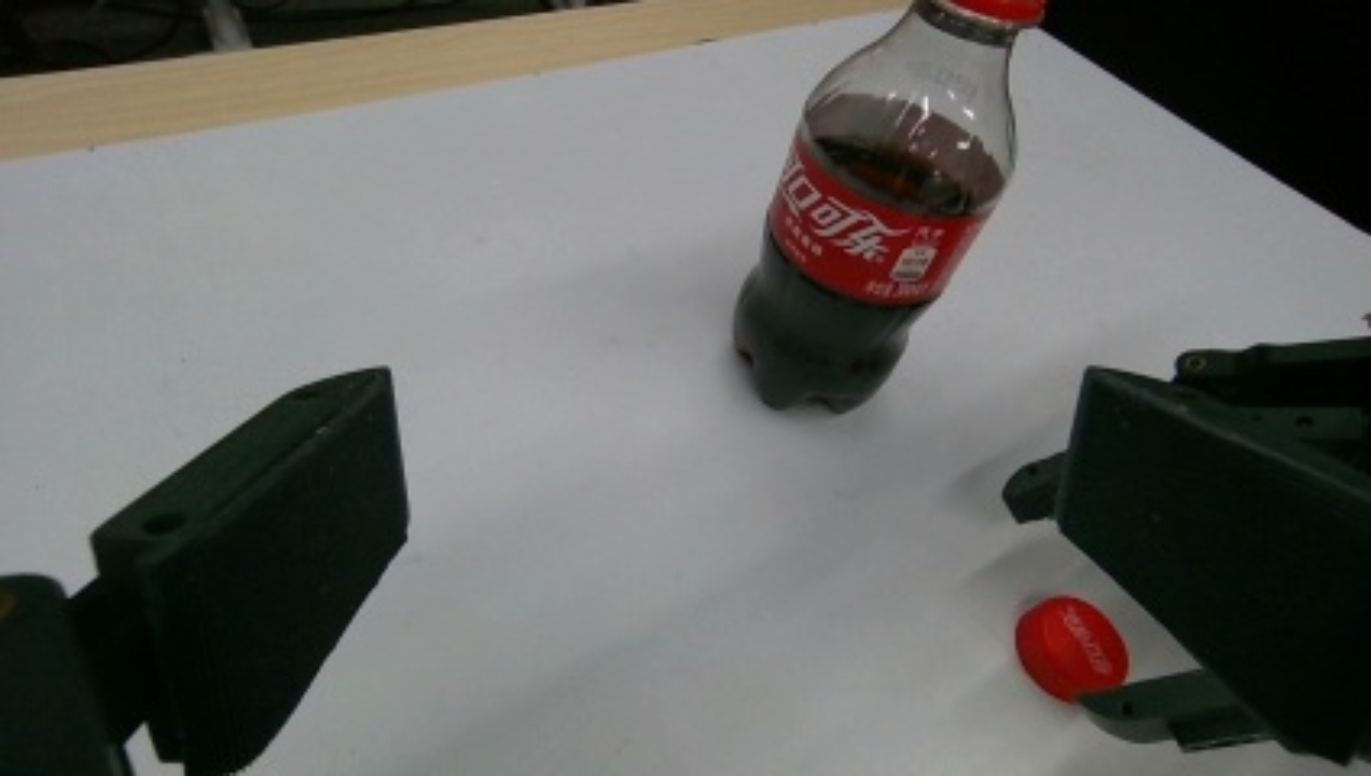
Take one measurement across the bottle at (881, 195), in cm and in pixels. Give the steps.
Actual span ~ 5.7 cm
Opposite edges: (788, 163), (977, 228)
Span in pixels = sqrt((977 - 788)**2 + (228 - 163)**2) = 200 px
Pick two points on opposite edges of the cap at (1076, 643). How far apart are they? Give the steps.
Actual span ~ 3.0 cm
Opposite edges: (1021, 662), (1116, 631)
Span in pixels = sqrt((1116 - 1021)**2 + (662 - 631)**2) = 100 px
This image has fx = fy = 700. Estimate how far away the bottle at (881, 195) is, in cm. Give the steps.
Distance = focal length * actual span / span in pixels = 700 * 5.7 / 200 = 19.9 cm
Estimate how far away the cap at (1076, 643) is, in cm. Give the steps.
Distance = focal length * actual span / span in pixels = 700 * 3.0 / 100 = 21.0 cm
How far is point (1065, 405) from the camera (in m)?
0.286
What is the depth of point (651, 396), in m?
0.251
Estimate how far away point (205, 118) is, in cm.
32.3
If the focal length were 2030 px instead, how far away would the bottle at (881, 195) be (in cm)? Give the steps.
Distance = focal length * actual span / span in pixels = 2030 * 5.7 / 200 = 57.9 cm
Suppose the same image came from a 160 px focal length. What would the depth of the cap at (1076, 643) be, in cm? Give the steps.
Distance = focal length * actual span / span in pixels = 160 * 3.0 / 100 = 4.8 cm
